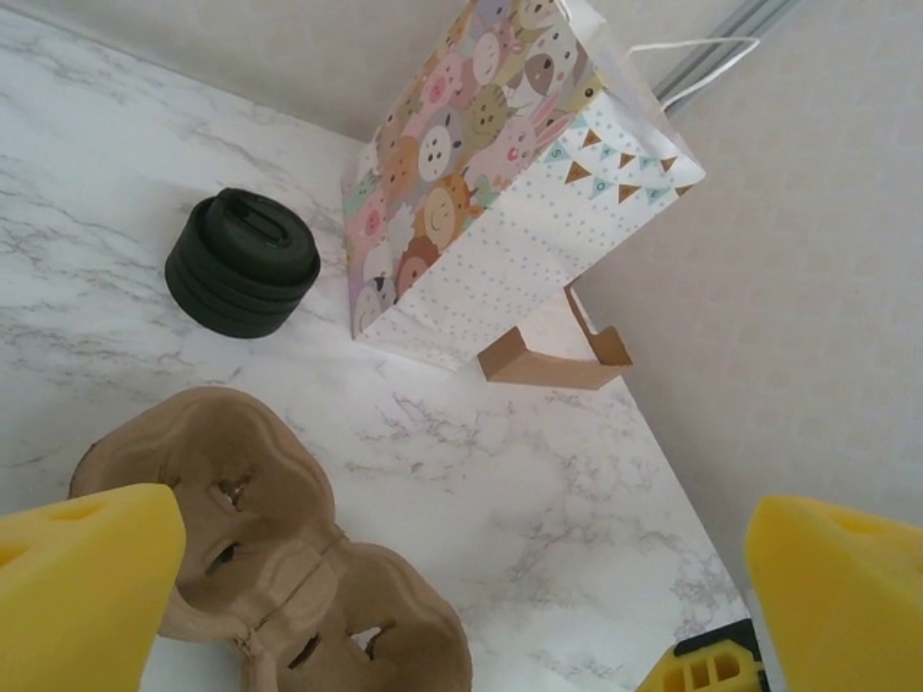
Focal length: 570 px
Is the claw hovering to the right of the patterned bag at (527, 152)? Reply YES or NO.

NO.

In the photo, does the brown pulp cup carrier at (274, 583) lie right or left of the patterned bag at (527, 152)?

left

